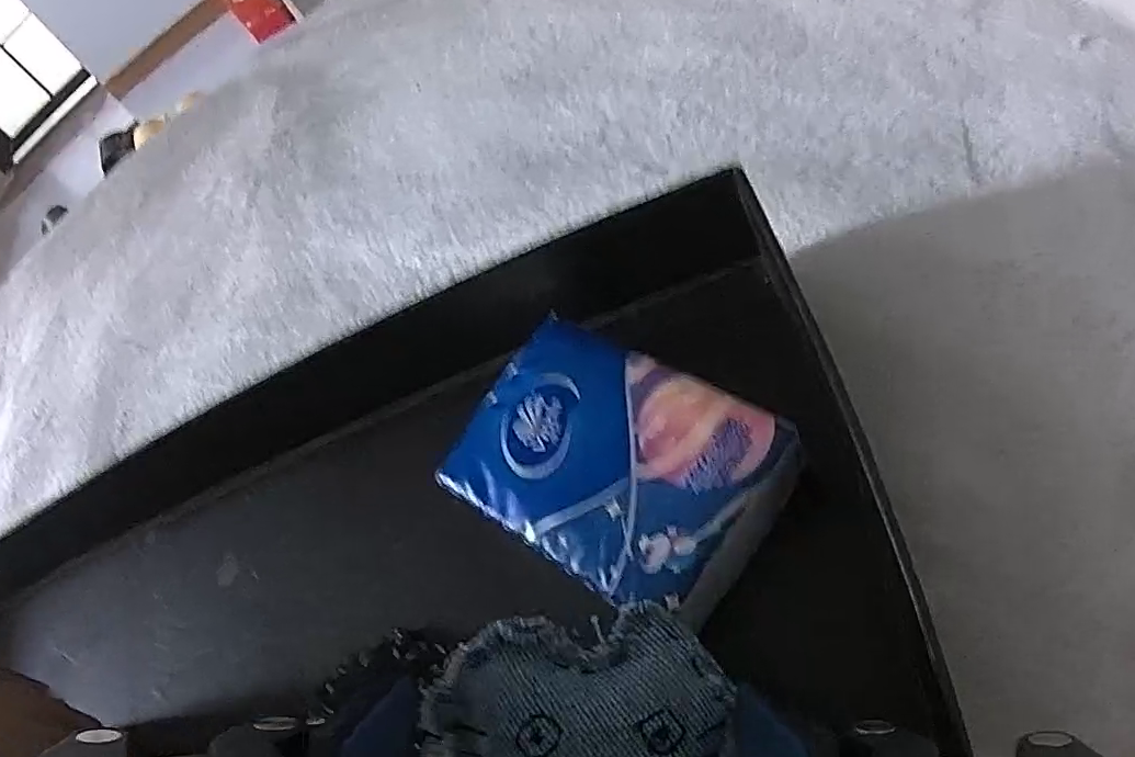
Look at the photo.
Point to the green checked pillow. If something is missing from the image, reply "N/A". N/A
What's the range from the camera to the denim doll (m)? If something is missing from the image, reply "N/A". 0.143 m
Locate the black tray with one point. If something is missing from the image, reply "N/A". <199, 557>
Edge to edge, how wide is the blue tissue pack (m)? If something is missing from the image, reply "N/A". 0.046 m
